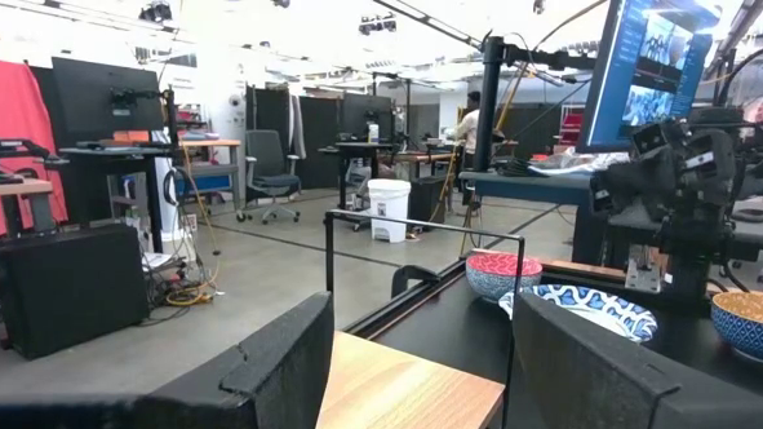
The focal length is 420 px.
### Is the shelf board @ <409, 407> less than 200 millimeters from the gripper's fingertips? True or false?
False

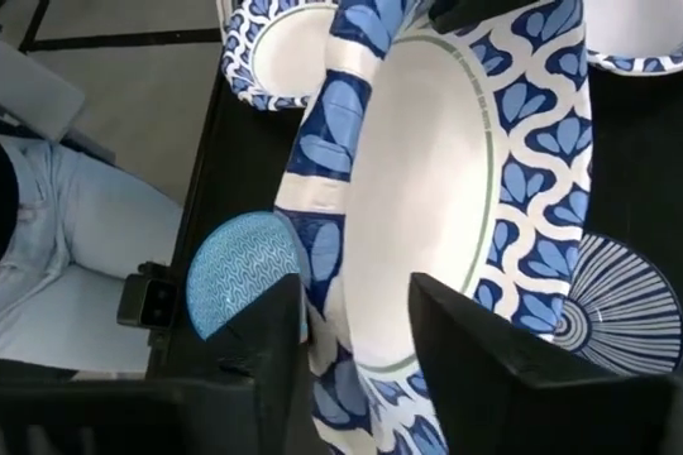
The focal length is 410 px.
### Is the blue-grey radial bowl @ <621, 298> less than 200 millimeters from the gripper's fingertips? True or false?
False

